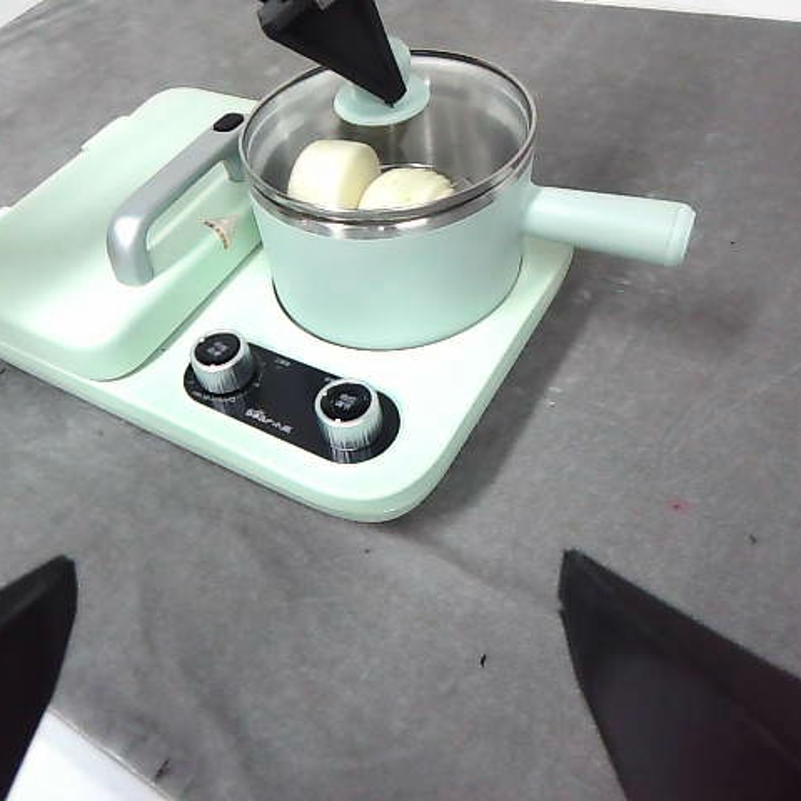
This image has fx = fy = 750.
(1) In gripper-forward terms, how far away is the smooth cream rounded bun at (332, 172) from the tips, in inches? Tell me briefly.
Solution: About 13.3 inches.
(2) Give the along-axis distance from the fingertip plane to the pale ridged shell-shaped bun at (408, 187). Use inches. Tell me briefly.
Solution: 12.7 inches or so.
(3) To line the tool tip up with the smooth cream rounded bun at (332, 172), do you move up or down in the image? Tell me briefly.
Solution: Camera frame says up.
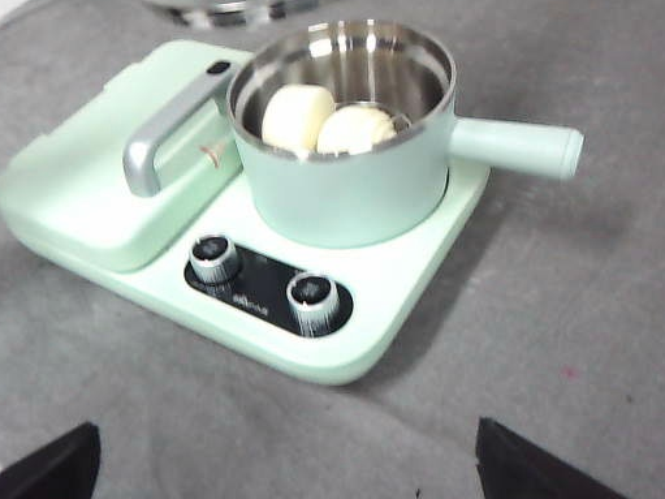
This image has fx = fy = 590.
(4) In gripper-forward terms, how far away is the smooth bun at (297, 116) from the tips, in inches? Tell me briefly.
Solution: About 13.1 inches.
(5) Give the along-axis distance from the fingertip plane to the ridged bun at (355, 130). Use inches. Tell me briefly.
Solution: 12.3 inches or so.
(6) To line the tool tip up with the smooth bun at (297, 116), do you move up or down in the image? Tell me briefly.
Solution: Camera frame says up.
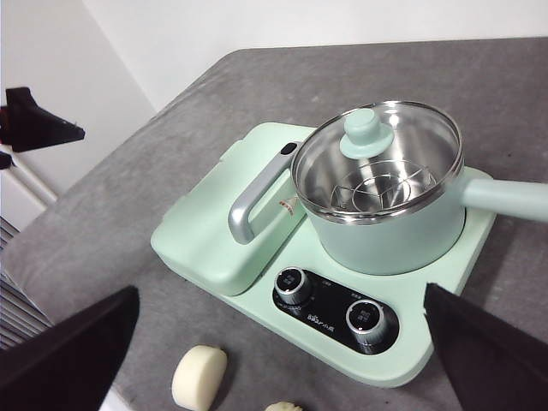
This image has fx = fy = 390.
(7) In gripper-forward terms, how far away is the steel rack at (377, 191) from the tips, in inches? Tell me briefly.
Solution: About 9.8 inches.
